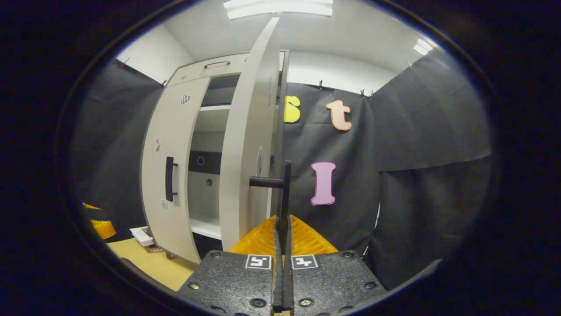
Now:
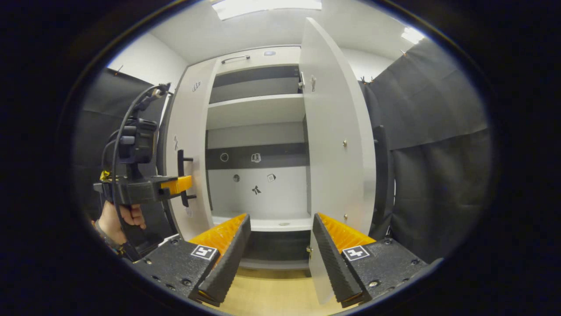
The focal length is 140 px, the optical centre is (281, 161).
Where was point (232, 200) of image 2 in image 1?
[204, 204]
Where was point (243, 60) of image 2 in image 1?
[223, 65]
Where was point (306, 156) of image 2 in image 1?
[277, 170]
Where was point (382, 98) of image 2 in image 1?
[379, 114]
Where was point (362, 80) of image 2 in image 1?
[361, 93]
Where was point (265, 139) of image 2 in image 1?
hidden
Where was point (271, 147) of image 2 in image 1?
hidden
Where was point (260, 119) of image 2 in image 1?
hidden
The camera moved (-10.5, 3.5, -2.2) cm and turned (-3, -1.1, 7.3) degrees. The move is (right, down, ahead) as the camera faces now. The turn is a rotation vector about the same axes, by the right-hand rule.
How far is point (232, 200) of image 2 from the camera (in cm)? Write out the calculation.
Match in image 1: (204, 204)
Lens distortion: too large to triangulate
Estimated depth ~ 61.2 cm
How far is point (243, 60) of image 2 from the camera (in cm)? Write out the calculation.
Match in image 1: (223, 65)
Lens distortion: too large to triangulate
Estimated depth ~ 35.9 cm
